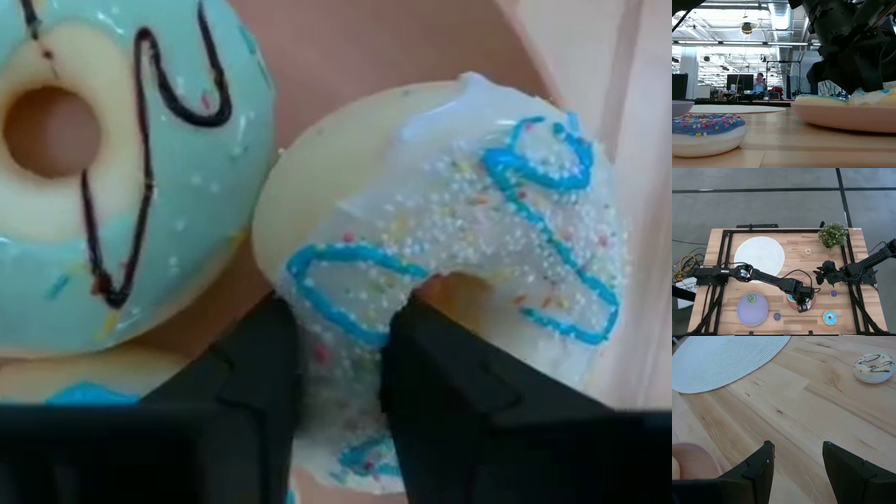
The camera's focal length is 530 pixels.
Question: Give me the side offset to the mint-iced donut near (20, 129), measured from the fingertips.
Answer: 6.4 centimetres left.

Question: As seen by the hand camera, should the hand move up or down to line up on the mint-iced donut near (20, 129)?
Answer: Up.

Question: Please estimate how far the mint-iced donut near (20, 129) lies ahead of the gripper tips along its pointing axis.
Answer: 0.7 centimetres.

